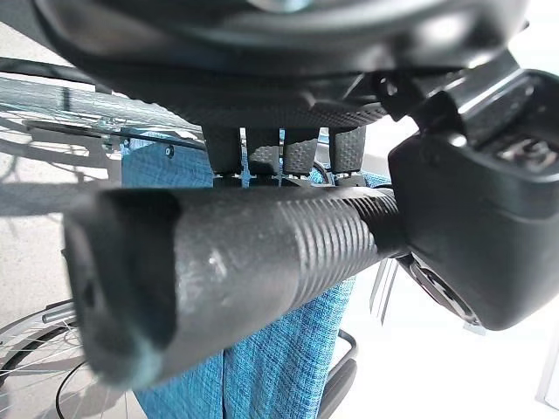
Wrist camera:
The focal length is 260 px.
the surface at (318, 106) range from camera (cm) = 7
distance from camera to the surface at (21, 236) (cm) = 56
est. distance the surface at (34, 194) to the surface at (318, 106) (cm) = 75
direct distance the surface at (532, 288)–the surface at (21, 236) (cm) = 80
